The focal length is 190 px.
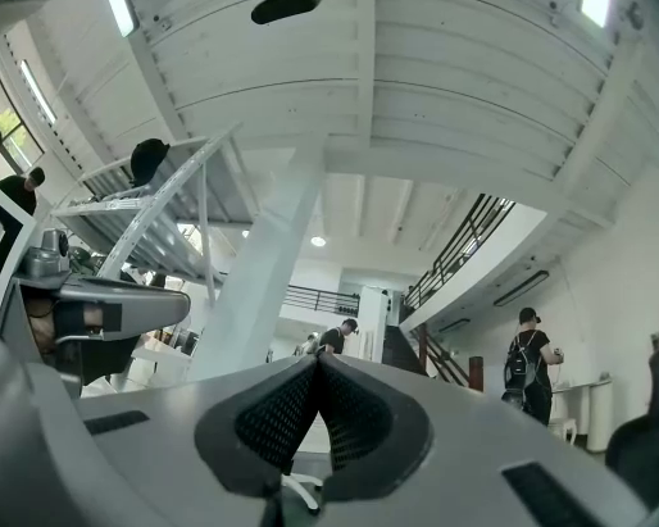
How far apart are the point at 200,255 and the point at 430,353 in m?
4.723

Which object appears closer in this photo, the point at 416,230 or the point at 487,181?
the point at 487,181

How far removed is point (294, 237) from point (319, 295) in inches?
229.92

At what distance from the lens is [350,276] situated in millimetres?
7184

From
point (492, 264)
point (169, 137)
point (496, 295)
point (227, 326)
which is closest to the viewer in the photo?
point (227, 326)

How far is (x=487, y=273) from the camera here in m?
2.390

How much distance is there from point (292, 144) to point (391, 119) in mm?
864

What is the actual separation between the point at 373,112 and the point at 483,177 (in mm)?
1083

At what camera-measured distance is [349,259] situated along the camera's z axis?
23.608ft

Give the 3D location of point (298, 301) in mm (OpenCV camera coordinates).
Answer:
(-1091, 1350, 6646)

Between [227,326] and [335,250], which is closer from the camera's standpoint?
[227,326]

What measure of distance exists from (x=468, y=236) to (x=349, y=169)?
335.0 centimetres

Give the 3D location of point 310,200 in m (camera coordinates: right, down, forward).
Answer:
(-0.121, -0.415, 1.240)

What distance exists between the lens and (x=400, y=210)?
5.992 m

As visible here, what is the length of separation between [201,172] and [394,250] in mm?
7283

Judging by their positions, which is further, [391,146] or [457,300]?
[457,300]

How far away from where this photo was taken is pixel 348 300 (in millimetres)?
6747

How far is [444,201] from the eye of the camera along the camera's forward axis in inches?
207.12

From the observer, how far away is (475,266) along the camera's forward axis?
2.709m

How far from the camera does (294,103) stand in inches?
51.37

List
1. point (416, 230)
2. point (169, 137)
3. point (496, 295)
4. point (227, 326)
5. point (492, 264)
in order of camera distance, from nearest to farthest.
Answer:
point (227, 326), point (169, 137), point (492, 264), point (496, 295), point (416, 230)

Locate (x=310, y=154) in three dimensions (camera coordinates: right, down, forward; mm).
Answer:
(-131, -809, 1321)

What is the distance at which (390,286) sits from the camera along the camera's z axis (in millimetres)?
6878
